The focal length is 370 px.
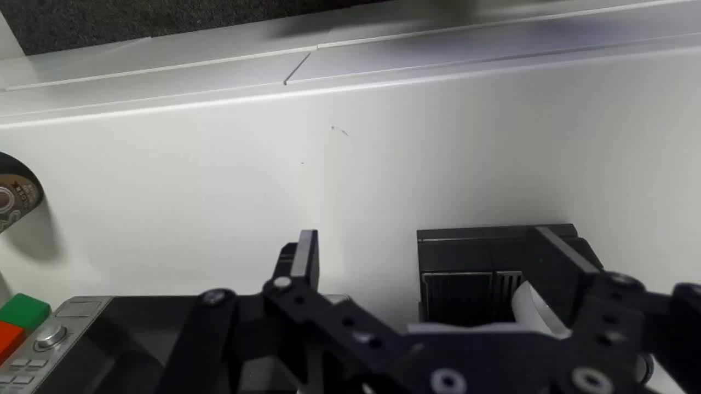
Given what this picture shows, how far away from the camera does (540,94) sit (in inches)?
13.53

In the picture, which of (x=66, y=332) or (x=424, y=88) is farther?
(x=66, y=332)

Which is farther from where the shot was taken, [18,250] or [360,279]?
[18,250]

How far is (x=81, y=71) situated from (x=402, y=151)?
62.1cm

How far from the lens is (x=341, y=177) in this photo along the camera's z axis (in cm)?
41.8

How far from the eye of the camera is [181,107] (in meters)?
0.404

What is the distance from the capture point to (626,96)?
1.098ft

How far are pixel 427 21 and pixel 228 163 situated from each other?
15.24 inches

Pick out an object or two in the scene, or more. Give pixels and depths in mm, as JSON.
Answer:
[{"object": "counter", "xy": [372, 169], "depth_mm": 407}, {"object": "white curve", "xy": [531, 314], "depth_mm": 322}, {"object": "dark mug", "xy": [21, 193], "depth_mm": 476}]

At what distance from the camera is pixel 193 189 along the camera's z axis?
0.456 m

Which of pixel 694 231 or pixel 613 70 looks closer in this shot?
pixel 613 70

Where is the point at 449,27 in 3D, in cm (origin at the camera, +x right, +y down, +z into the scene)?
(14.5, -23.6, 52.2)

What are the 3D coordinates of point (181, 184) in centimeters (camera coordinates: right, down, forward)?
(-19.9, -1.5, 45.4)

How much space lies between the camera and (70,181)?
47.8 centimetres

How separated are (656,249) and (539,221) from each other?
0.435ft

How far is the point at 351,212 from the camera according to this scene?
0.441 metres

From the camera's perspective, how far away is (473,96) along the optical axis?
353 millimetres

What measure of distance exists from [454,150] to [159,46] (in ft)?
2.347
